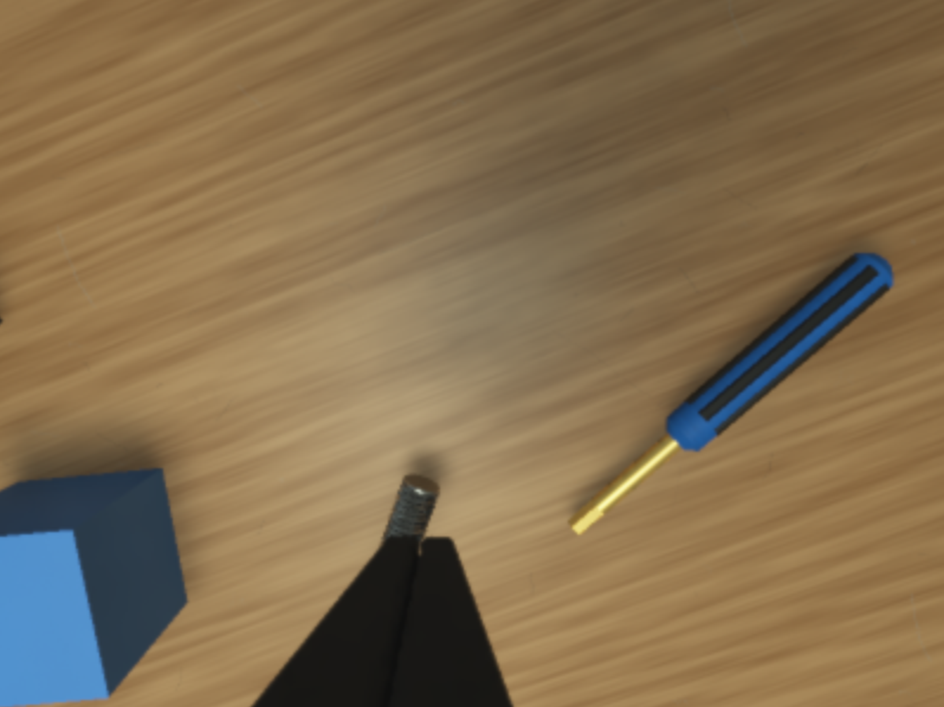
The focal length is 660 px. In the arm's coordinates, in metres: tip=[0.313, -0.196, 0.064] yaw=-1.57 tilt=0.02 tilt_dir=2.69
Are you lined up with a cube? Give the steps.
Cube: pixel (41, 589)
Going straight down, the gripper lands at: (440, 453)
Offset right in the image ≈ -0.094 m
Offset up in the image ≈ -0.024 m
Image right, in the arm's axes = (cos(yaw), sin(yaw)) = (cos(-1.57), sin(-1.57)) = (0.001, -1.000)
Image up, in the arm's axes = (-sin(yaw), cos(yaw)) = (1.000, 0.001)
Move = offset right × image right + offset up × image up = -0.094 × (0.001, -1.000) + (-0.024) × (1.000, 0.001) = (-0.024, 0.094) m
Target = tip + move = (0.313, -0.196) + (-0.024, 0.094) = (0.289, -0.102) m
Distance to move = √((-0.024)² + 0.094²) = 0.097 m
Lined up (within 0.02 m)? 0.097 ≥ 0.02, so no
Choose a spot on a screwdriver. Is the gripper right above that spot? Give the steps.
Screwdriver: pixel (753, 372)
Going straight down, the gripper lands at: (440, 453)
Offset right in the image ≈ 0.087 m
Offset up in the image ≈ 0.031 m
Image right, in the arm's axes = (cos(yaw), sin(yaw)) = (cos(-1.57), sin(-1.57)) = (0.001, -1.000)
Image up, in the arm's axes = (-sin(yaw), cos(yaw)) = (1.000, 0.001)
Move = offset right × image right + offset up × image up = 0.087 × (0.001, -1.000) + 0.031 × (1.000, 0.001) = (0.031, -0.087) m
Target = tip + move = (0.313, -0.196) + (0.031, -0.087) = (0.344, -0.283) m
Distance to move = √(0.031² + (-0.087)²) = 0.092 m
Lined up (within 0.02 m)? 0.092 ≥ 0.02, so no
